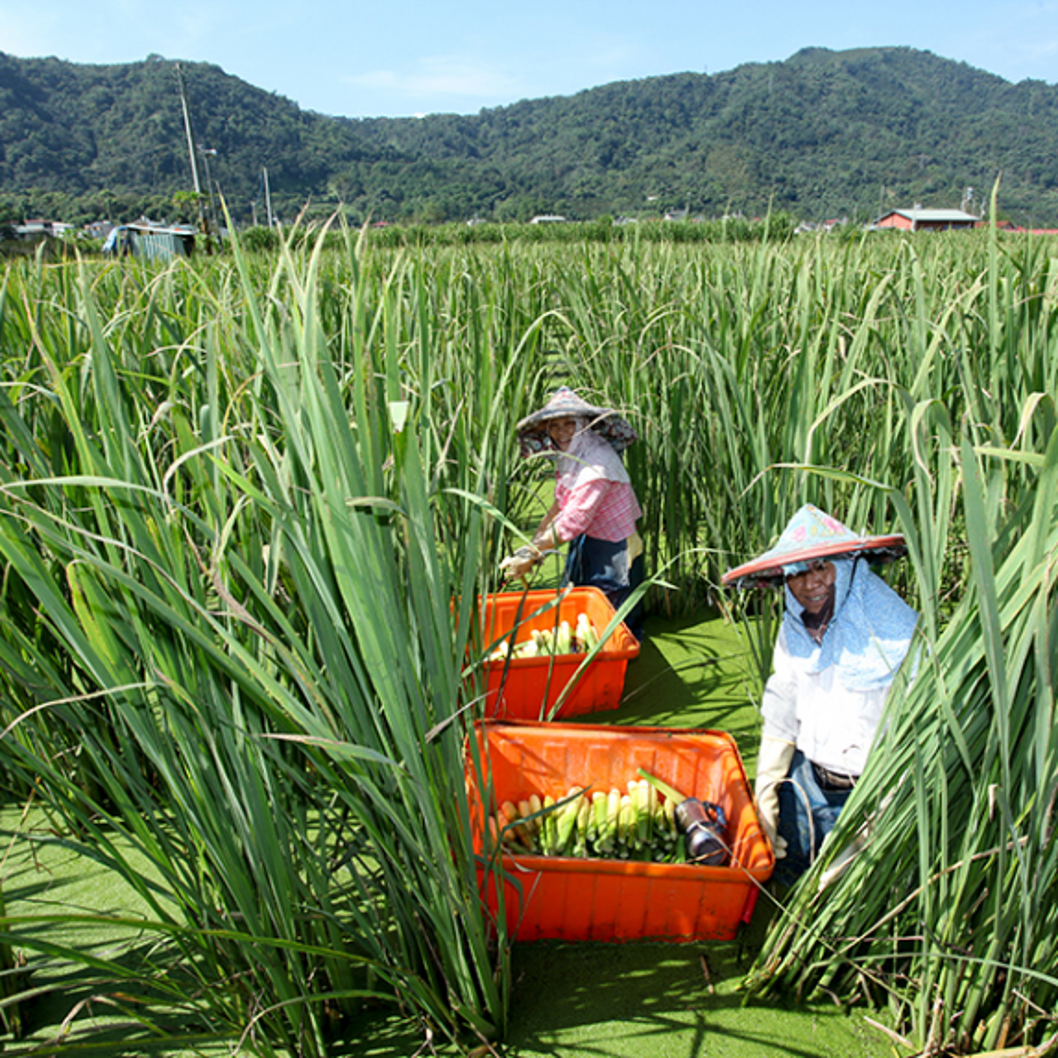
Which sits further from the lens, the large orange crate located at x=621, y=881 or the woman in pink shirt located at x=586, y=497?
the woman in pink shirt
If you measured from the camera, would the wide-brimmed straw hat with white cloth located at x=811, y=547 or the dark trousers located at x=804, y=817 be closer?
the wide-brimmed straw hat with white cloth
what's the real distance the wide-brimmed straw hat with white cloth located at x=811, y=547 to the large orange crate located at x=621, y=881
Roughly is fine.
~85 centimeters
